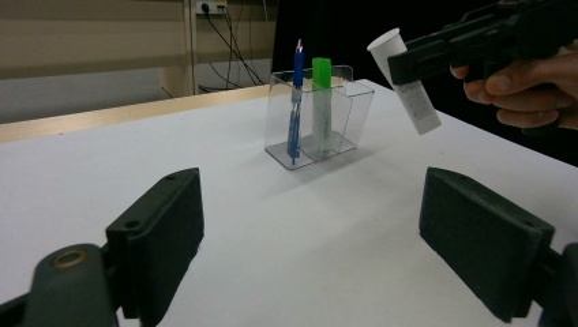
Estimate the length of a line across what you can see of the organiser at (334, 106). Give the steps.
Real size ~ 13.0 cm
Edge pixels: (267, 117), (366, 117)
Size in pixels = 366 - 267 = 99 px
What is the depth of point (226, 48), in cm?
173.4
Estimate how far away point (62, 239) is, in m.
0.240
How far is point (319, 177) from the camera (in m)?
0.356
